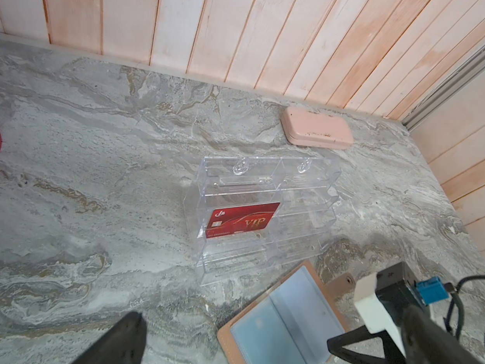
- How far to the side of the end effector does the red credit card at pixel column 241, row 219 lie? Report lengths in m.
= 0.036 left
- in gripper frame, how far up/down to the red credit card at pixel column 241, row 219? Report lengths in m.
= 0.096 down
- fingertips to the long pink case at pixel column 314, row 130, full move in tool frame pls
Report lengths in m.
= 0.081 right / 0.072 down / 0.420 forward
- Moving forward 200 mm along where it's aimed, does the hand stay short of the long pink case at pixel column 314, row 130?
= yep
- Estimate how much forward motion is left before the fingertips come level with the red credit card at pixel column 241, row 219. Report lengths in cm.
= 18.7
